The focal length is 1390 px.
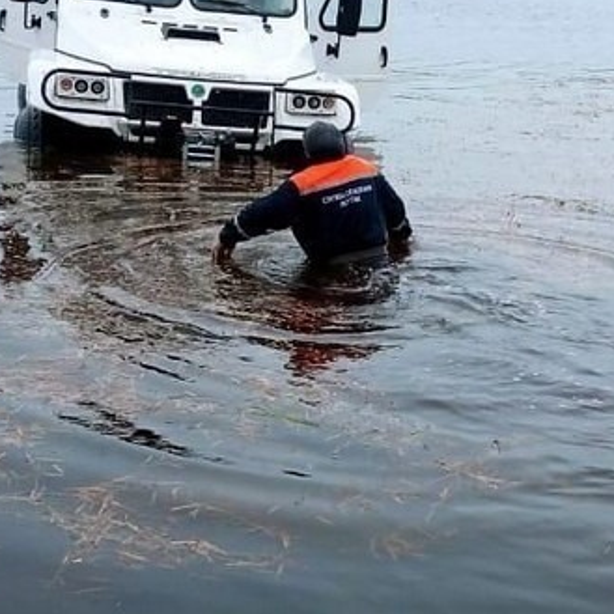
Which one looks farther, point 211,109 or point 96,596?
point 211,109

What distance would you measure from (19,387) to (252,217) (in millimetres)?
2281

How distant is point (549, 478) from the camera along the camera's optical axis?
5.35 metres

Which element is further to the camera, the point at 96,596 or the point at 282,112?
the point at 282,112

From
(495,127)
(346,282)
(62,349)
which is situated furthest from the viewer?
(495,127)

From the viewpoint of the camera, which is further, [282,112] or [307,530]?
[282,112]

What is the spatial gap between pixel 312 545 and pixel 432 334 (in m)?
2.81

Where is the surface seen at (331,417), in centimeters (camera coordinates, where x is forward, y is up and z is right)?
(595, -47, 10)

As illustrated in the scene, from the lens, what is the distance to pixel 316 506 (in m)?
4.96

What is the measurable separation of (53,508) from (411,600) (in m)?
1.33

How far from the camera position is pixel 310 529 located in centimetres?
477

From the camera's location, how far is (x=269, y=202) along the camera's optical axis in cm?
801

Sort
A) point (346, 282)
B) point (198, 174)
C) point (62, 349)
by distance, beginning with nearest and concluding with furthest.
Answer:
point (62, 349) → point (346, 282) → point (198, 174)

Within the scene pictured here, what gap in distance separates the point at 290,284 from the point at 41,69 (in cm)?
516

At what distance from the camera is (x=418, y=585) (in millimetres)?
4383

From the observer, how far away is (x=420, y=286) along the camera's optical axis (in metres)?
8.31

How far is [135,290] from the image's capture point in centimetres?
795

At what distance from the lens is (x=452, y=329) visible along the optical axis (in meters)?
7.41

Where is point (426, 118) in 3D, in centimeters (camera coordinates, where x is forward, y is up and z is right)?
(1786, 243, 154)

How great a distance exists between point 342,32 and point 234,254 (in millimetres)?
5251

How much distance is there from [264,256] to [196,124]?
12.5 ft

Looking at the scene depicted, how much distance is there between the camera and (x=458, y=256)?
30.2 feet

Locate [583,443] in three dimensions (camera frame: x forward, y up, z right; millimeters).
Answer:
(5753, -567, 1148)
